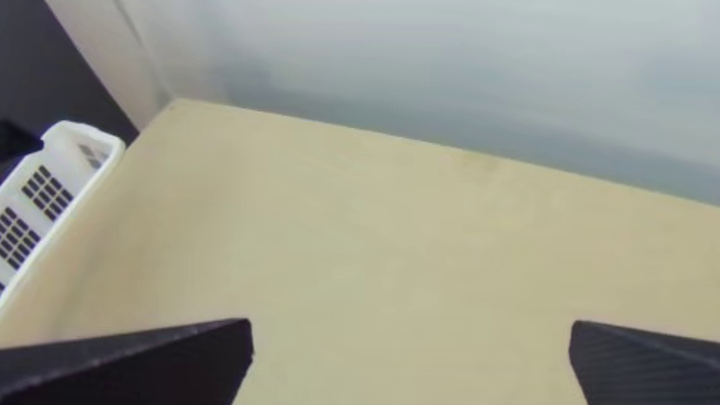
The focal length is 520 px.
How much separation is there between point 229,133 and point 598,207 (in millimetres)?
503

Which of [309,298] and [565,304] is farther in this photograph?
[309,298]

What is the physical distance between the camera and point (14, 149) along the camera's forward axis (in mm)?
475

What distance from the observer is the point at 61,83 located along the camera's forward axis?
1.516 m

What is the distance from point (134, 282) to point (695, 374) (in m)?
0.628

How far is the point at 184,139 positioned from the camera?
758 millimetres

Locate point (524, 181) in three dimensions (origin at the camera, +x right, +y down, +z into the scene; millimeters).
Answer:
(155, -20, 471)

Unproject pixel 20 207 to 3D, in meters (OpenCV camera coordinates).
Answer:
(-0.780, 0.010, 0.998)

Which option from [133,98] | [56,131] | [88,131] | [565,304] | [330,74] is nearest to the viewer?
[565,304]

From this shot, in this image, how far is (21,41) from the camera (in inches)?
53.65

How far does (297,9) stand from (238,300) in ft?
1.403

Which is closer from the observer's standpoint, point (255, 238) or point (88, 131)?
point (255, 238)

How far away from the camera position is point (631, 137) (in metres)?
0.528

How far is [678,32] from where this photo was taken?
1.304 ft

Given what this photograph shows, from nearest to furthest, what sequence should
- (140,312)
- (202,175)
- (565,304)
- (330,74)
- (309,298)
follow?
(565,304) < (309,298) < (140,312) < (202,175) < (330,74)

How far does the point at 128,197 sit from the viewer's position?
0.717m

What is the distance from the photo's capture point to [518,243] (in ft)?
1.415

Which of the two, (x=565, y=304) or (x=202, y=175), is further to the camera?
(x=202, y=175)

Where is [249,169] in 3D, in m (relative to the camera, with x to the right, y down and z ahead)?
(-0.140, -0.041, 0.643)

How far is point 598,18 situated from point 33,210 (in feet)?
3.811

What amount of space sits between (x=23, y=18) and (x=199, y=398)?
5.796 ft

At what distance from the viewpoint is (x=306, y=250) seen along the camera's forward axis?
0.518 m

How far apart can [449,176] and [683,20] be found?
0.278 metres
